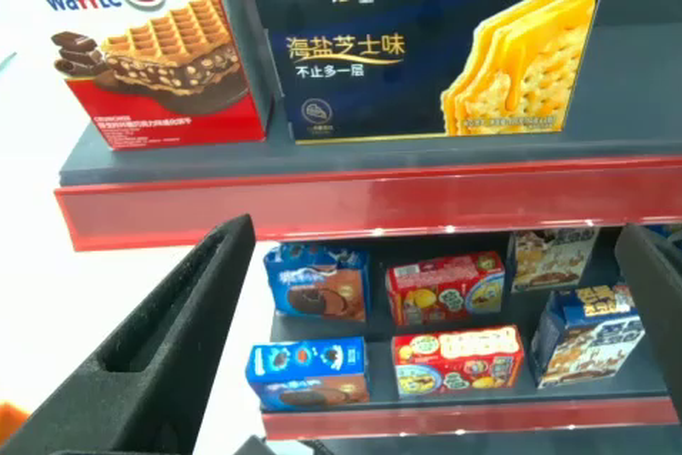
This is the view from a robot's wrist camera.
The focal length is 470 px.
Q: I want the one farther from the camera, the dark blue cracker box @ 304,372 or the navy cracker box @ 400,69.
A: The dark blue cracker box.
Q: What is the longest dimension of the dark blue cracker box @ 304,372? Roughly is fine.
A: About 5 inches.
